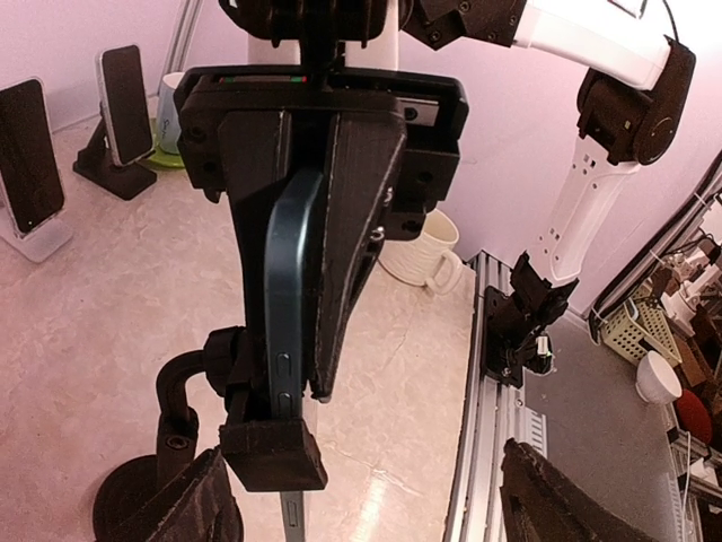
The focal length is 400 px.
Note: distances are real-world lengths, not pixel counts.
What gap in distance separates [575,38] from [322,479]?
280 mm

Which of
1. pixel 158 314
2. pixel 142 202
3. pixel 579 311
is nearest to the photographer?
pixel 158 314

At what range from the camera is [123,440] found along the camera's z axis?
26.1cm

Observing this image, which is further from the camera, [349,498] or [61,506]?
[349,498]

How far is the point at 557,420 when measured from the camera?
496mm

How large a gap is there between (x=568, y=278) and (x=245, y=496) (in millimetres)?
436

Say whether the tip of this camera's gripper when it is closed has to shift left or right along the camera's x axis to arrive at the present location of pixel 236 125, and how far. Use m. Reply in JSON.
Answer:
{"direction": "left", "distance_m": 0.037}

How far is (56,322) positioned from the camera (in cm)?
29.7

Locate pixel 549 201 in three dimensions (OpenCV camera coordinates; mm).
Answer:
(347, -130, 674)

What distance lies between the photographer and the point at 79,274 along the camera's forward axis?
342mm

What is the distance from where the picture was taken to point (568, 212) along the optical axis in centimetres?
39.7

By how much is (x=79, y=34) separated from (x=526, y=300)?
773mm

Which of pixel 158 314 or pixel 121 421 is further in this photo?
pixel 158 314

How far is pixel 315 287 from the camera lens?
3.79 inches

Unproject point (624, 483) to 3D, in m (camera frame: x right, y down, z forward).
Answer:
(0.397, 0.321, 0.452)

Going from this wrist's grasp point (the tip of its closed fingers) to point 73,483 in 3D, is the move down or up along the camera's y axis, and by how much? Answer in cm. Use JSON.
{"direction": "down", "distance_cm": 10.9}

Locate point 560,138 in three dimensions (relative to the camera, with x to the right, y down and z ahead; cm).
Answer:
(34.3, -23.1, 60.7)

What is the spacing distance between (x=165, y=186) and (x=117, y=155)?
0.096 m

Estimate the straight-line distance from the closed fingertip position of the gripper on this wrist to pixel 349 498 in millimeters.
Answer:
266

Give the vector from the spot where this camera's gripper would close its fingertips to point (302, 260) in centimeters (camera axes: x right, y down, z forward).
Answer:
(-1.2, -5.3, -2.0)

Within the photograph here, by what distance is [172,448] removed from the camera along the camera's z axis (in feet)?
0.467

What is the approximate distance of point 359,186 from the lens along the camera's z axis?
0.337 ft

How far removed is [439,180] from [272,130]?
0.216 feet

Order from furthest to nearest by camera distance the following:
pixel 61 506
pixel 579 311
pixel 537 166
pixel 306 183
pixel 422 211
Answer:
pixel 579 311 → pixel 537 166 → pixel 61 506 → pixel 422 211 → pixel 306 183

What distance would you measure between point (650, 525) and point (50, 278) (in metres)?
0.851

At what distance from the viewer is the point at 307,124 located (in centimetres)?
11.0

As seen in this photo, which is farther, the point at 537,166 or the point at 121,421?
the point at 537,166
